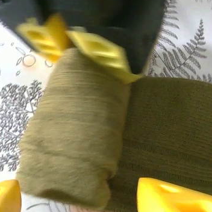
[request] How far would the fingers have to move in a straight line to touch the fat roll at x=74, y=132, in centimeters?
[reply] 2.4 cm
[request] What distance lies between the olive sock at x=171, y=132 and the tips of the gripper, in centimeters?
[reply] 7.0 cm
